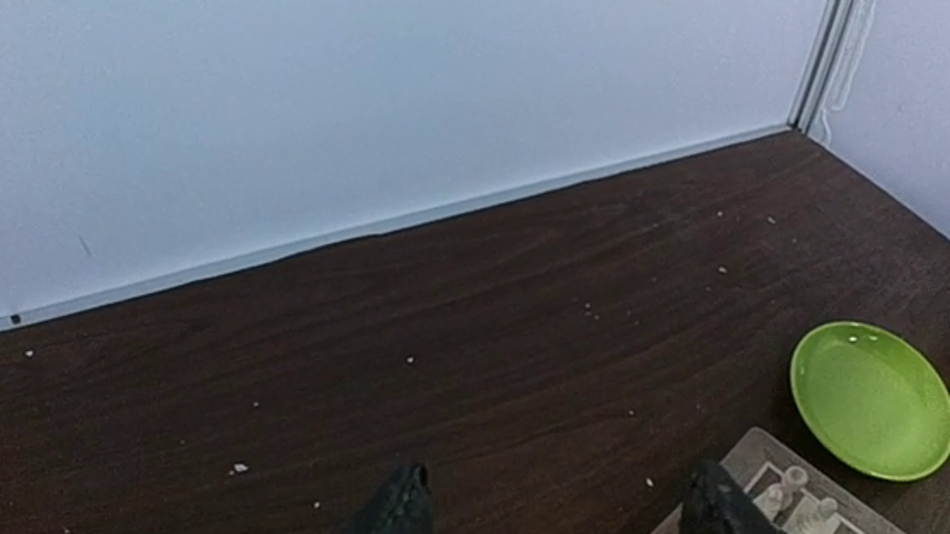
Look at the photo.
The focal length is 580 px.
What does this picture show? It shows a dark wood-grain surface with pale walls behind it, a green plate at the right, and part of a grey tray-like object with pegs at the bottom right.
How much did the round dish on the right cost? The photo gives no way to tell what it cost.
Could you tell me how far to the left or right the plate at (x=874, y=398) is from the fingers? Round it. Right by 10 inches
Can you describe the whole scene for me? A mostly bare, dark brown wood-grain surface is scattered with small pale specks and bordered by plain whitish walls that meet in a corner at the upper right. A shallow green plate sits near the right edge, beside a partly visible grey piece with translucent knobs. Two dark, blurry shapes, probably the gripper's fingers, poke in from the bottom edge.
